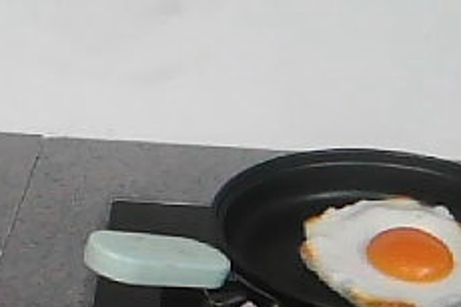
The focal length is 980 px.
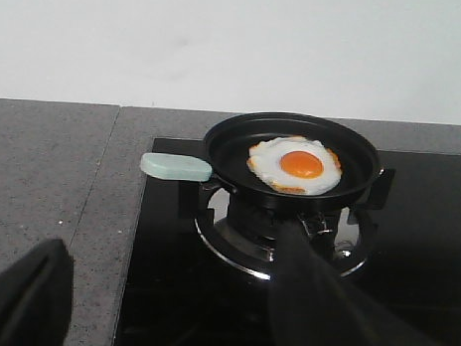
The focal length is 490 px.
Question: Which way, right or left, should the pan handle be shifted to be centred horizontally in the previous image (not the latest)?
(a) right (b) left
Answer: (a) right

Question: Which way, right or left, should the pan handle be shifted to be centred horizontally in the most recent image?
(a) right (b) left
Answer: (a) right

